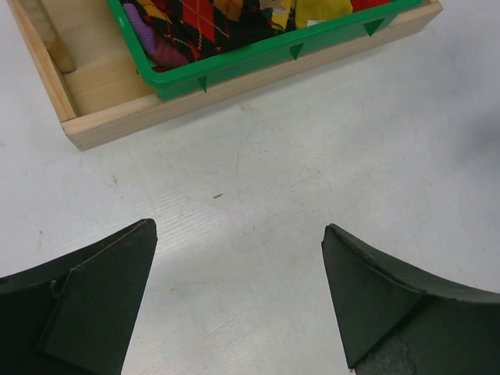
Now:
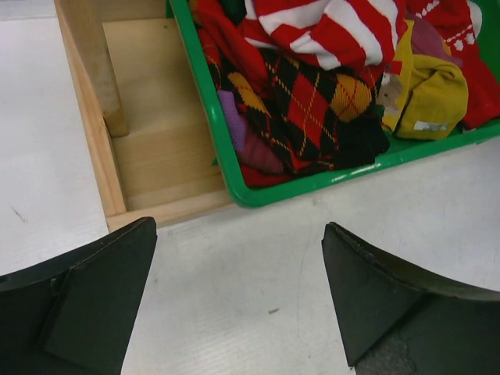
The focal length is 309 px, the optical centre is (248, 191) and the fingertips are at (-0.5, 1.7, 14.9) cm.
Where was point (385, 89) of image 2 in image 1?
out of view
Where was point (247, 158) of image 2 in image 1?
[159, 60]
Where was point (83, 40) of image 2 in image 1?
out of view
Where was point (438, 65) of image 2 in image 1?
out of view
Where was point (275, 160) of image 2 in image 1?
[180, 56]
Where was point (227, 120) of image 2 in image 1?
[133, 27]
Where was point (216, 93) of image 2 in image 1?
[121, 7]
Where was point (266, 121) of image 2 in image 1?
[167, 26]
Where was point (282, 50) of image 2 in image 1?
out of view
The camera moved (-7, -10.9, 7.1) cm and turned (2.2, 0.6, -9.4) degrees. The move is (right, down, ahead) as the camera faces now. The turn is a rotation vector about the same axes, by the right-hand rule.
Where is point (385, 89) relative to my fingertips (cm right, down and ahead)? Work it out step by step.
In image 1: out of view, so can't triangulate
Depth ≈ 28.5 cm
Right of the camera ≈ 12.8 cm
Down from the camera ≈ -9.5 cm
Offset = (right, down, depth) - fingertips = (12.8, -9.5, 28.5) - (-0.5, 1.7, 14.9) = (13.3, -11.2, 13.6) cm
Is that point where the fingertips would close? no
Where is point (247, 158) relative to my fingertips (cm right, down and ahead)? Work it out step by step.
In image 1: (159, 60)
Lens distortion: small
Corrected for the turn = (159, 60) rotated by (-2.2, -0.6, 9.4) degrees = (178, 61)
Disparity in y = 61 - 158 = -97 px
Pixels from centre = 61 - 191 = -130 px
Depth = (focal length × move down - pixels from centre × move ahead) / disparity = (309 × (-10.9) - (-130) × 7.1) / (-97) = (-3368.1 - (-923)) / (-97) = -2445.1 / (-97) = 25.2 cm
Right of the camera = (x - centre x) × depth / focal length = (247 - 248) × 25.2 / 309 = -0.1 cm
Down from the camera = (y - centre y) × depth / focal length = (158 - 191) × 25.2 / 309 = -2.7 cm
Offset = (right, down, depth) - fingertips = (-0.1, -2.7, 25.2) - (-0.5, 1.7, 14.9) = (0.4, -4.4, 10.3) cm
Is that point where the fingertips would close? no
